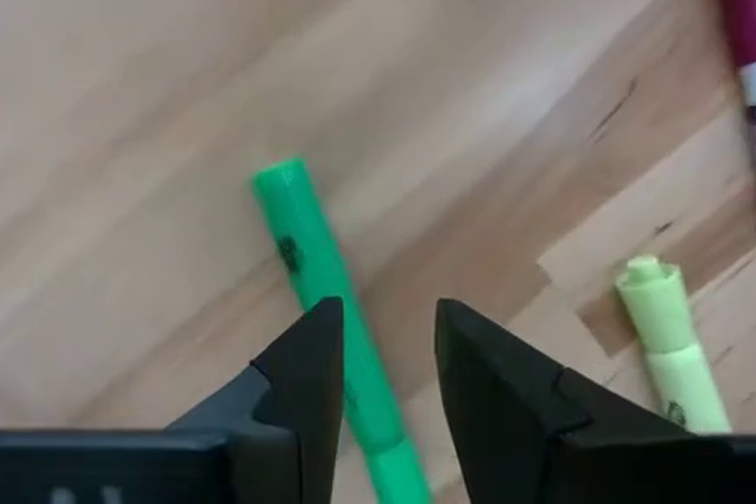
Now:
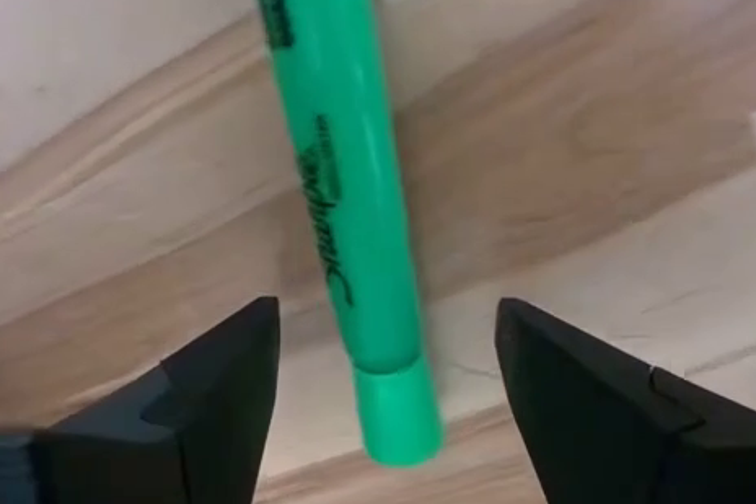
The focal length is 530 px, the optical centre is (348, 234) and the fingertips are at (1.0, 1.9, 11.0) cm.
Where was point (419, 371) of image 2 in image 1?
[404, 449]
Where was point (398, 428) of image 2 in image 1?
[400, 492]
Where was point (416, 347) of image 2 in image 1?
[401, 430]
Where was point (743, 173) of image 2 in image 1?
[546, 288]
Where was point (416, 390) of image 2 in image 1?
[407, 464]
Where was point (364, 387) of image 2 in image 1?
[373, 467]
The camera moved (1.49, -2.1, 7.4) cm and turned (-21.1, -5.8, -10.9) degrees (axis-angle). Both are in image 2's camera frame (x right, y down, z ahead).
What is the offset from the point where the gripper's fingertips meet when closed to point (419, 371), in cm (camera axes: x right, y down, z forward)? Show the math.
Match in image 1: (404, 449)
Lens distortion: small
Corrected for the turn = (404, 449) rotated by (21.1, 5.8, 10.9) degrees = (431, 256)
Shift in y = 256 - 371 = -115 px
Pixels from centre = 256 - 234 = 22 px
Depth = (focal length * move down - pixels from centre * move ahead) / shift = (530 * (-2.1) - 22 * 7.4) / (-115) = (-1113 - 162.8) / (-115) = -1275.8 / (-115) = 11.1 cm
Right of the camera = (x - centre x) * depth / focal length = (419 - 348) * 11.1 / 530 = 1.5 cm
Down from the camera = (y - centre y) * depth / focal length = (371 - 234) * 11.1 / 530 = 2.9 cm
From the fingertips = (right, down, depth) - fingertips = (1.5, 2.9, 11.1) - (1.0, 1.9, 11.0) = (0.5, 1.0, 0.1) cm
Between the fingers? yes
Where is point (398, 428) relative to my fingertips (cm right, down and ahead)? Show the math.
Match in image 1: (400, 492)
Lens distortion: small
Corrected for the turn = (400, 492) rotated by (21.1, 5.8, 10.9) degrees = (419, 291)
Shift in y = 291 - 428 = -137 px
Pixels from centre = 291 - 234 = 57 px
Depth = (focal length * move down - pixels from centre * move ahead) / shift = (530 * (-2.1) - 57 * 7.4) / (-137) = (-1113 - 421.8) / (-137) = -1534.8 / (-137) = 11.2 cm
Right of the camera = (x - centre x) * depth / focal length = (398 - 348) * 11.2 / 530 = 1.1 cm
Down from the camera = (y - centre y) * depth / focal length = (428 - 234) * 11.2 / 530 = 4.1 cm
From the fingertips = (right, down, depth) - fingertips = (1.1, 4.1, 11.2) - (1.0, 1.9, 11.0) = (0.1, 2.2, 0.2) cm
Between the fingers? no
